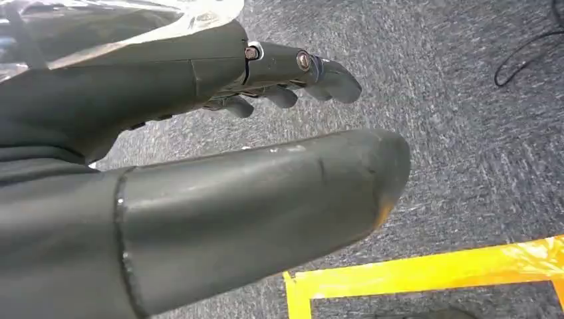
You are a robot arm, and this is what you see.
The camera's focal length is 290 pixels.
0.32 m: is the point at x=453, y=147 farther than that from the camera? Yes.
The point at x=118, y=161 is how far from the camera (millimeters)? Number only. 1226
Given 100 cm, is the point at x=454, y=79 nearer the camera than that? Yes.
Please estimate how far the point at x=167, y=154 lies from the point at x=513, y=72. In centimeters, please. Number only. 99
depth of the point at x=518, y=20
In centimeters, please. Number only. 55
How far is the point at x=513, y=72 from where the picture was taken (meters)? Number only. 0.53
